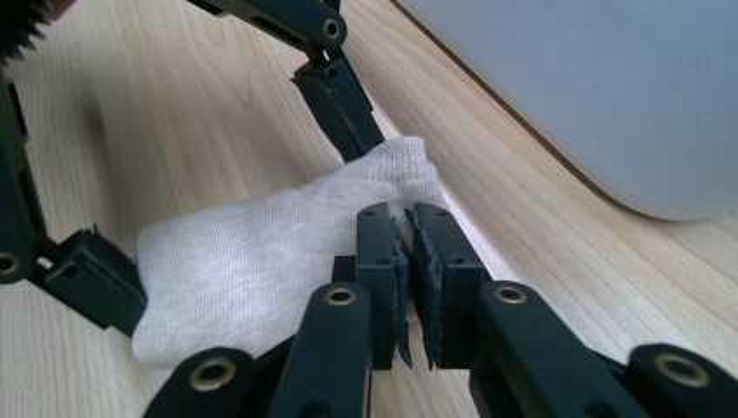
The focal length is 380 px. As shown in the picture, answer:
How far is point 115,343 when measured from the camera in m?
0.117

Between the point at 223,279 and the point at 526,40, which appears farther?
the point at 526,40

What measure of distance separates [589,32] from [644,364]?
3.68 inches

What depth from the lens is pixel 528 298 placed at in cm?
6.4

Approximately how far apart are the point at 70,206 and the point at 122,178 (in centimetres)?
2.1

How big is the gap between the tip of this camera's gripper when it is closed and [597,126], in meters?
0.075

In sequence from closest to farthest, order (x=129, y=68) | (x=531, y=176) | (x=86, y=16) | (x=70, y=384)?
1. (x=70, y=384)
2. (x=531, y=176)
3. (x=129, y=68)
4. (x=86, y=16)

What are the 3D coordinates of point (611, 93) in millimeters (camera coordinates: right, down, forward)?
(72, -34, 110)

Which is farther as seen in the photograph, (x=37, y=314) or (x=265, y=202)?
(x=37, y=314)

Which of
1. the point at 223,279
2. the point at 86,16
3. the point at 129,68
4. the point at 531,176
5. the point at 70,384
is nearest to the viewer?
the point at 223,279

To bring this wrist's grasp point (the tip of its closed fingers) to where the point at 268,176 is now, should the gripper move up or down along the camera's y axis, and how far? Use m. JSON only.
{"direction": "up", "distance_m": 0.021}

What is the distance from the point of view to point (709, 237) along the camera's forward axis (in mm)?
130

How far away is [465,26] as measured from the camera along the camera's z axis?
0.157 m

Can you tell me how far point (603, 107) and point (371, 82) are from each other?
9.5 cm

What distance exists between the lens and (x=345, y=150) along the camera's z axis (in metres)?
0.122

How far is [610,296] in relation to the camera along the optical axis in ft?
0.395

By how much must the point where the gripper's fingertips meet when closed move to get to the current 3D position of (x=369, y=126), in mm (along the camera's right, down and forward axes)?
(-8, -34, 4)

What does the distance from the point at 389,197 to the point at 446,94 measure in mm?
94

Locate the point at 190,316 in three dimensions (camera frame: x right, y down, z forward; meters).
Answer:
(-0.038, 0.023, 0.080)

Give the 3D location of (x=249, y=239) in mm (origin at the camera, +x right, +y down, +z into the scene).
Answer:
(-28, 7, 89)

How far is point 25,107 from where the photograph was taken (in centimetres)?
17.3

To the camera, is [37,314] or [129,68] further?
[129,68]

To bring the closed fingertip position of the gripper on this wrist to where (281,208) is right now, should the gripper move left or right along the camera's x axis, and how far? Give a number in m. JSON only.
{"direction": "left", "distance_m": 0.030}

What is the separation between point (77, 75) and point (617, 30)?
224mm

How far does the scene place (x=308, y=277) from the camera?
0.085 meters

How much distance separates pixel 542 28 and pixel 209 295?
0.125 metres

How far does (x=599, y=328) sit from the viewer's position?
0.115m
